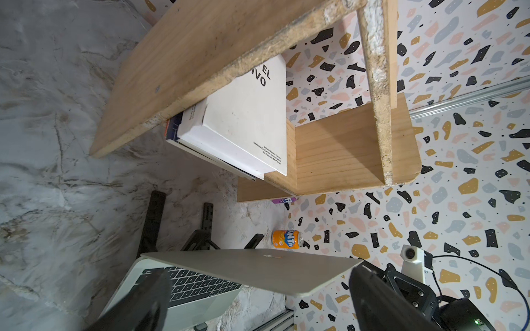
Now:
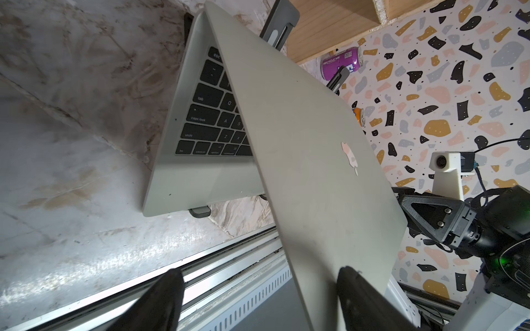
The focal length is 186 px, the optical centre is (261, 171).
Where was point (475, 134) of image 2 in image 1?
[386, 261]
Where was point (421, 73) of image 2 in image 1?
[344, 205]
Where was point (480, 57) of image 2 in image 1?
[379, 203]
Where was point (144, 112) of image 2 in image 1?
[97, 272]
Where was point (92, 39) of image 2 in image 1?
[73, 227]
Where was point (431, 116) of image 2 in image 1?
[355, 240]
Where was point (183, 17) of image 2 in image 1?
[151, 193]
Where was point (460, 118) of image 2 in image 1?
[374, 246]
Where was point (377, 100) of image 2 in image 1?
[316, 219]
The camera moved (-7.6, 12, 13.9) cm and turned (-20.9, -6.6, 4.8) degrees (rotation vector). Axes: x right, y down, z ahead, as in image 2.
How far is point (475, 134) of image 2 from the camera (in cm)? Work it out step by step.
In image 1: (386, 261)
Lens distortion: small, but non-square pixels can throw off triangulation
Depth by eye ~ 54.8 cm
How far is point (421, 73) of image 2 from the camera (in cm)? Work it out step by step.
In image 1: (344, 205)
Lens distortion: small, but non-square pixels can throw off triangulation
Depth by eye ~ 60.9 cm
